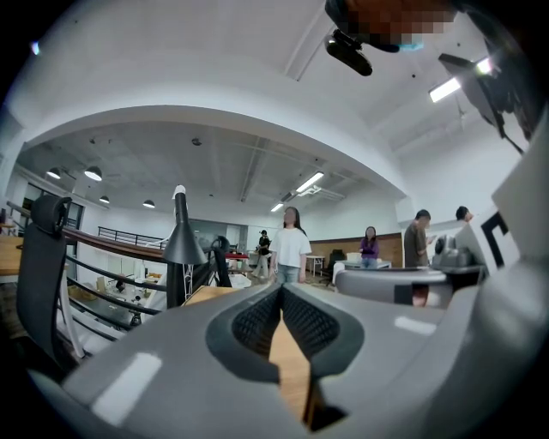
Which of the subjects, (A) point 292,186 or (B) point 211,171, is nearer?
(B) point 211,171

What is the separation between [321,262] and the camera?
4.420 metres

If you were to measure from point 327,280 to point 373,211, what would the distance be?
8.004ft

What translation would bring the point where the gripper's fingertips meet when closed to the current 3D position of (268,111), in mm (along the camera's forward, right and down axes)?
(933, -96, -1102)

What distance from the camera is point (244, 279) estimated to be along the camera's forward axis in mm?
1387

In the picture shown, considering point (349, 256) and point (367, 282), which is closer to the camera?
point (367, 282)

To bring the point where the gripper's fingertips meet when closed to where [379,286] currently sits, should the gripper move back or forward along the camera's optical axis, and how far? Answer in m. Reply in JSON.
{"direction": "back", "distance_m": 0.030}

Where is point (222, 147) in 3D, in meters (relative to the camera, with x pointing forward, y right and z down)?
(2.855, -1.364, -1.795)

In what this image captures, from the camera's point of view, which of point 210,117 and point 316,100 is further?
point 316,100

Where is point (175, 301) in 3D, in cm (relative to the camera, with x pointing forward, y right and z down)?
(56.6, -59.8, 48.9)

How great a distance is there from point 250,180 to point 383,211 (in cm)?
415.3

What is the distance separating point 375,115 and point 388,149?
0.762m

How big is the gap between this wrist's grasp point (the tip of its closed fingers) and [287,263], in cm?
148.7

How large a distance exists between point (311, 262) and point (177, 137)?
5.768 meters

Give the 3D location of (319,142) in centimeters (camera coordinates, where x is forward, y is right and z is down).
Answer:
(119.9, 44.1, -79.2)

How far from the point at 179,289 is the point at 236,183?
14.603ft

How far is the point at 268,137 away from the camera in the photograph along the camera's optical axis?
3.857 feet

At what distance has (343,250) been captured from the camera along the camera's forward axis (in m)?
3.729

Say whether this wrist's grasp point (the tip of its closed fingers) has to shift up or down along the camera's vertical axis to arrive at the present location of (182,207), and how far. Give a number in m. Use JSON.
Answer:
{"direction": "up", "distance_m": 0.096}

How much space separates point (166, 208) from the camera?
4.446 metres

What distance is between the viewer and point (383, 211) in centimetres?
273.1

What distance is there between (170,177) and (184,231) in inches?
211.28

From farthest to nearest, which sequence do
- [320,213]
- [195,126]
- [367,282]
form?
[320,213], [195,126], [367,282]

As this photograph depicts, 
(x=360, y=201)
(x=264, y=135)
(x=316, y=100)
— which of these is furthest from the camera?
(x=360, y=201)

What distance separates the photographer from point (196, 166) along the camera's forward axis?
350.9cm

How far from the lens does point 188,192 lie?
483.7cm

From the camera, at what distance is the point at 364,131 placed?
1.677 meters
